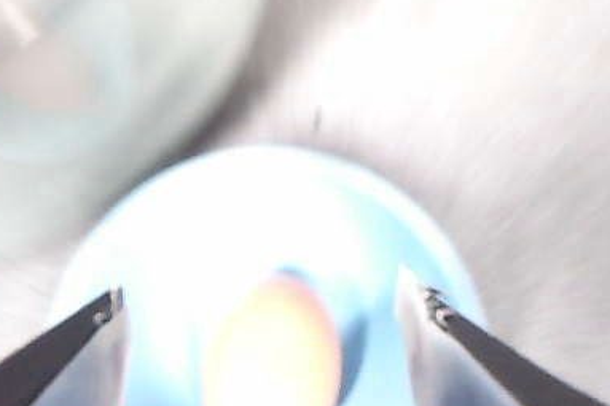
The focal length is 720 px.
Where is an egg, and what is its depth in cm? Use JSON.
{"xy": [274, 373], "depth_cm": 21.2}
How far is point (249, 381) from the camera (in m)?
0.21
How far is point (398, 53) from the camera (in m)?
0.28
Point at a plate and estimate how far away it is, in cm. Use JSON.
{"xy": [147, 249], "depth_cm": 22.0}
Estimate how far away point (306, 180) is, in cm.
21.6
